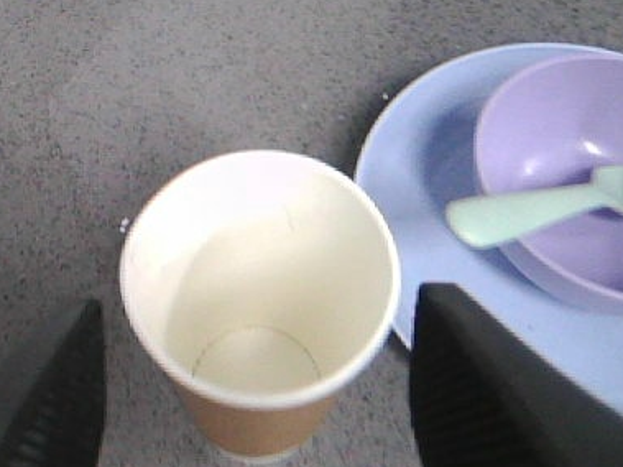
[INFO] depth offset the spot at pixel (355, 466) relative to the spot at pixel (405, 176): -5.4 centimetres
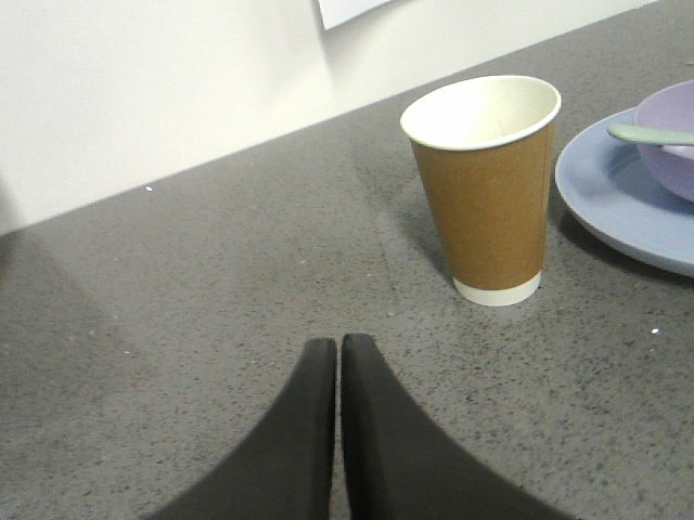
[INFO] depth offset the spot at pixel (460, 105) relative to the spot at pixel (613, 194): -5.6 centimetres
